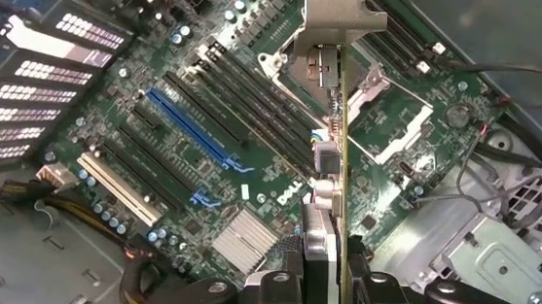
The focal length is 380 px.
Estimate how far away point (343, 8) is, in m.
0.12
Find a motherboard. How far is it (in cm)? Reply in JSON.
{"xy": [186, 148], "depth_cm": 34.1}
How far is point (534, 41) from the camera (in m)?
0.24
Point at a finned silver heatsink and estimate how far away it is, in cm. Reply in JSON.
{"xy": [246, 240], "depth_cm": 33.6}
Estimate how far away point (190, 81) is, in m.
0.34
